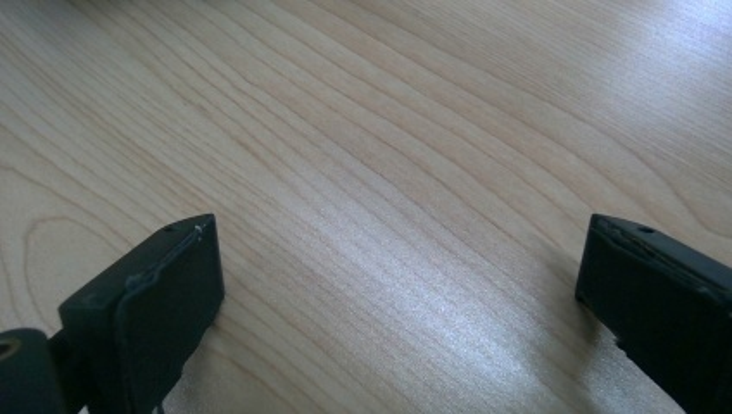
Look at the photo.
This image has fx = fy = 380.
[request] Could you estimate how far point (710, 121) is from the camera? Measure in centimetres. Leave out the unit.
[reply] 12.3
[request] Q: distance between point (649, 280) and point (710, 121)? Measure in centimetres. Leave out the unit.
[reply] 9.8
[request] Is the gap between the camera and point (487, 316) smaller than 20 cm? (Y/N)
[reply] Y
